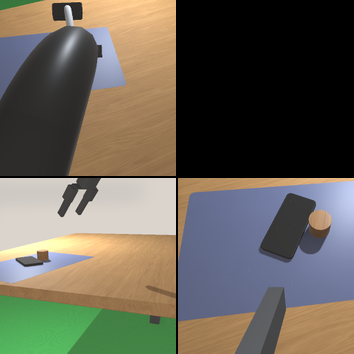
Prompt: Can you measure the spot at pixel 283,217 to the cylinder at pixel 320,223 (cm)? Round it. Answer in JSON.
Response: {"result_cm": 8}

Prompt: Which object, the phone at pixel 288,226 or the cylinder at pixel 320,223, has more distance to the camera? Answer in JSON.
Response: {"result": "phone"}

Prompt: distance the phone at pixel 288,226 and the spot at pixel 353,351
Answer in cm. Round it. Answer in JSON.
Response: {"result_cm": 25}

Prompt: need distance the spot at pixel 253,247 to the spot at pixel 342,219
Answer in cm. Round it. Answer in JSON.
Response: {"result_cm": 19}

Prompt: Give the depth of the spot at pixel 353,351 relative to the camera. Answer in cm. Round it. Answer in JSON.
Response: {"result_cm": 24}

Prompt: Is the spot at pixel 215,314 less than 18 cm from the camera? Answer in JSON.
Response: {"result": false}

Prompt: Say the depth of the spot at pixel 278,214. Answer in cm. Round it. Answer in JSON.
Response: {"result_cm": 34}

